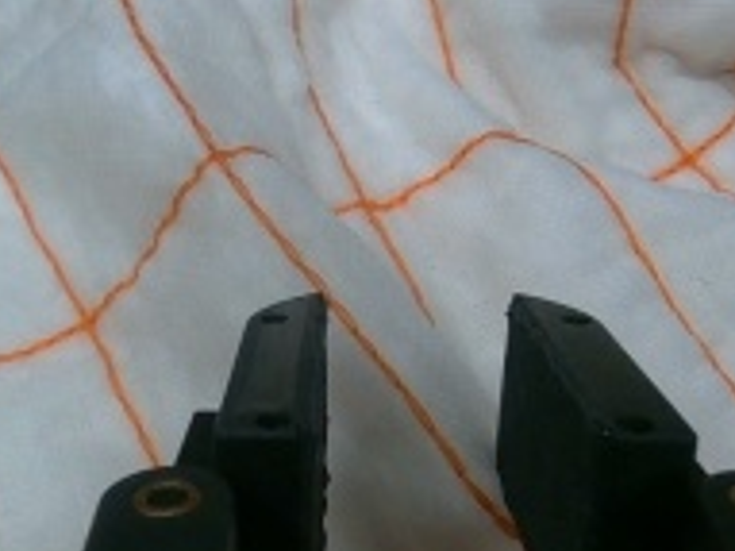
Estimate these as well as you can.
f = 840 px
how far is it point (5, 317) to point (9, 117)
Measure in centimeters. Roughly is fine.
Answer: 5 cm
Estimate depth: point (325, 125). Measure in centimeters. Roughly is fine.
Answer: 18 cm
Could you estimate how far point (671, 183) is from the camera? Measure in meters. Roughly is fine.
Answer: 0.18 m
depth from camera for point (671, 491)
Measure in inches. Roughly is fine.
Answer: 3 in
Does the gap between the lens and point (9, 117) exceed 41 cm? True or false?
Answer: false
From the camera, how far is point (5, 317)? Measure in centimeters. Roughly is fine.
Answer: 15 cm
